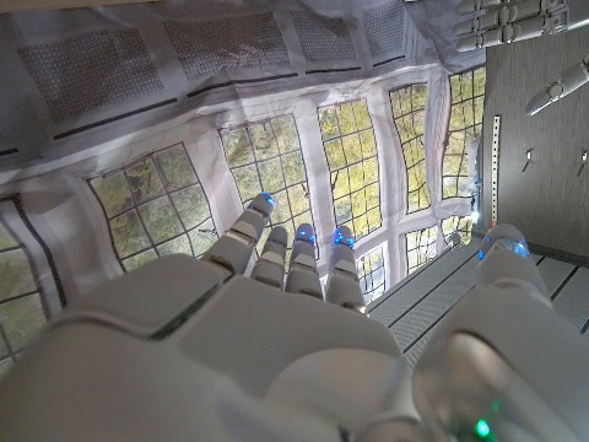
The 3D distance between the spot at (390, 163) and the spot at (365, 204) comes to 13.4 centimeters.
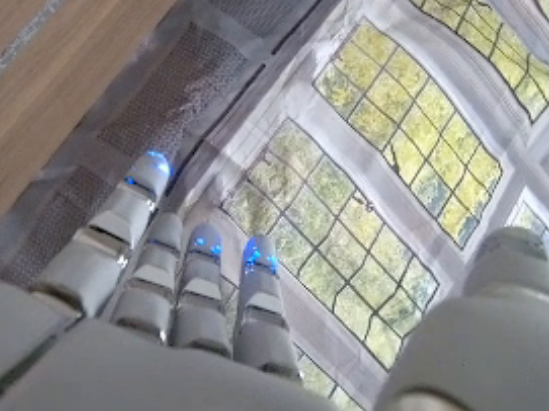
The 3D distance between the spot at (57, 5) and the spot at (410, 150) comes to 51.7 centimeters.
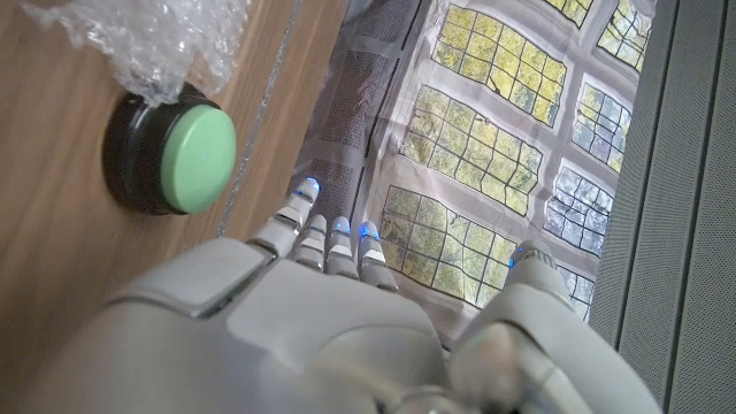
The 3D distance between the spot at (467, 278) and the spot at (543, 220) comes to 25.9 centimeters.
